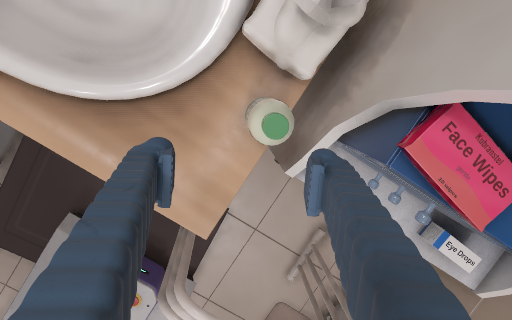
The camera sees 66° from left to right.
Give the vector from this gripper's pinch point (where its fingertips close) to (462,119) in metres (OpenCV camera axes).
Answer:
(0.201, -0.049, 0.056)

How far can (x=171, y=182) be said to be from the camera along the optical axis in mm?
267

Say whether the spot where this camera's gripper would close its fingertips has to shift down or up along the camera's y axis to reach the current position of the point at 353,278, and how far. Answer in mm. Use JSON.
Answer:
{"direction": "down", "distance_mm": 33}

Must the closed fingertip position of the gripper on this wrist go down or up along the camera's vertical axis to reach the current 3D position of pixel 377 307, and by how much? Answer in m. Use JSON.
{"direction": "down", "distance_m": 0.030}

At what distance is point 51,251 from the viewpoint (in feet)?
4.248

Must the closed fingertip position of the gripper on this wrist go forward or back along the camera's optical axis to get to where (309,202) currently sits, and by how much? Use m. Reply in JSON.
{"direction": "back", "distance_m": 0.028}

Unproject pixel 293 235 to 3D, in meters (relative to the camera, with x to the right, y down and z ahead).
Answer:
(0.141, 0.285, 1.476)

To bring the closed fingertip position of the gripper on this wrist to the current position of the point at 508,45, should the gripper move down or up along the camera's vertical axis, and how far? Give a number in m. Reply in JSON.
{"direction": "up", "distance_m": 0.088}

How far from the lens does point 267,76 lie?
0.558 metres

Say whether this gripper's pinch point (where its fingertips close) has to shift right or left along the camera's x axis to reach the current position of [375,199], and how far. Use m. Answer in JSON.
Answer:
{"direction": "right", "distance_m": 0.073}

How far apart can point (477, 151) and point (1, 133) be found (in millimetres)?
1286

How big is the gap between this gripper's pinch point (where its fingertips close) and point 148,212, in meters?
0.114

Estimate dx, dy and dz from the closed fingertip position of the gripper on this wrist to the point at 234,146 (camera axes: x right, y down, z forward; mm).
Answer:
(-20, -31, 271)

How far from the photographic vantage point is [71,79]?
0.524 metres

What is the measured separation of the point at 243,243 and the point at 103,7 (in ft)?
3.365

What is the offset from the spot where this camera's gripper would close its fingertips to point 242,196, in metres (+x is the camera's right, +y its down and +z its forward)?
(-0.038, 0.122, 1.133)

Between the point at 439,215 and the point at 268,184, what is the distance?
0.823m

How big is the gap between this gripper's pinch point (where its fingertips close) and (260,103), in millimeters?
164

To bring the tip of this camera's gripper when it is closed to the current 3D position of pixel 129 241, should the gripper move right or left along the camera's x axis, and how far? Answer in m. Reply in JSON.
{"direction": "left", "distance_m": 0.032}

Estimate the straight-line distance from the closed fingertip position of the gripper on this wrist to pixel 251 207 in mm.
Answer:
1155
